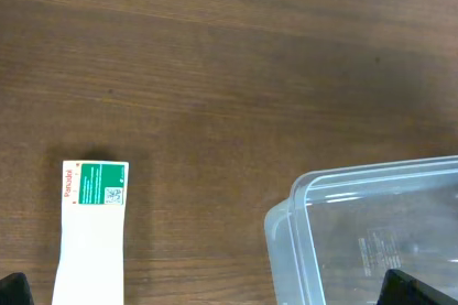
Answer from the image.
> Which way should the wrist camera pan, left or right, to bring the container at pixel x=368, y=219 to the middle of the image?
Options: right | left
right
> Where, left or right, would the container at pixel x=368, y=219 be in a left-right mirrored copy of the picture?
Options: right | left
left
